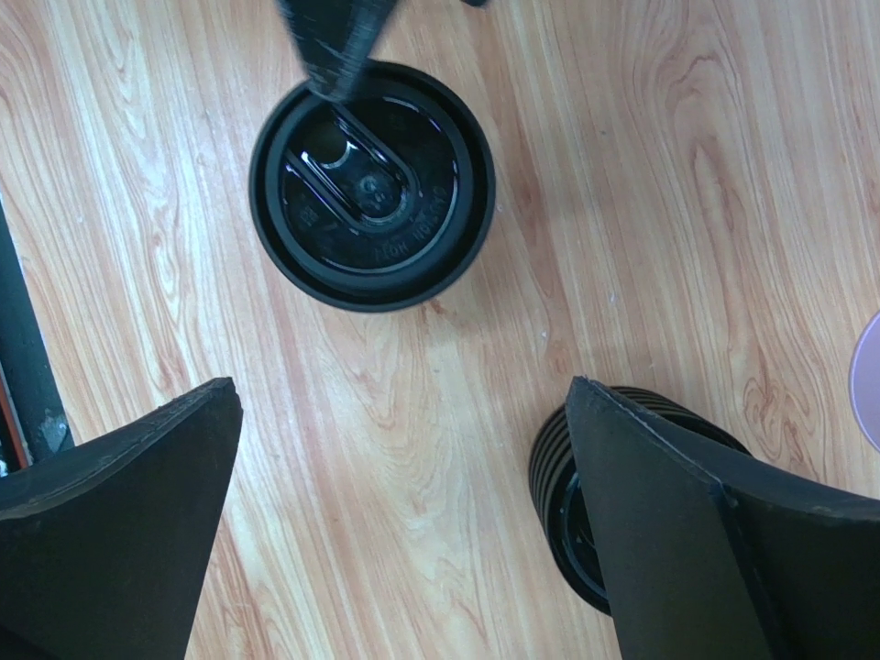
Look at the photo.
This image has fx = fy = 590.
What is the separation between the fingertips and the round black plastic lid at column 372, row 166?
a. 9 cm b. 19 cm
a
